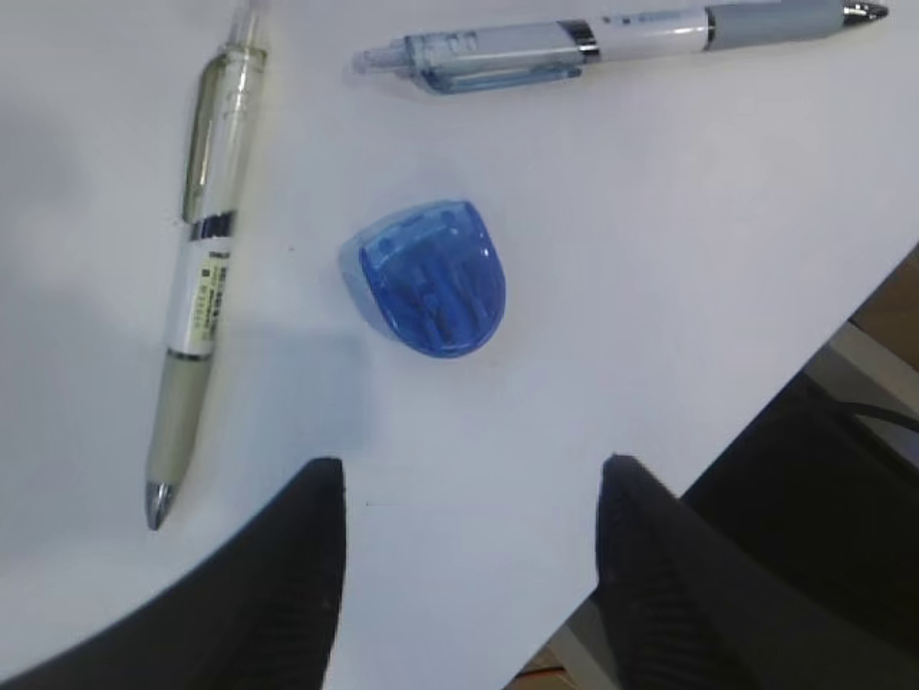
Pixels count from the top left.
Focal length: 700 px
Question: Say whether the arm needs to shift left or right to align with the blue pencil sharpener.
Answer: Left

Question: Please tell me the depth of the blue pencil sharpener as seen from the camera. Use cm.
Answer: 19.4 centimeters

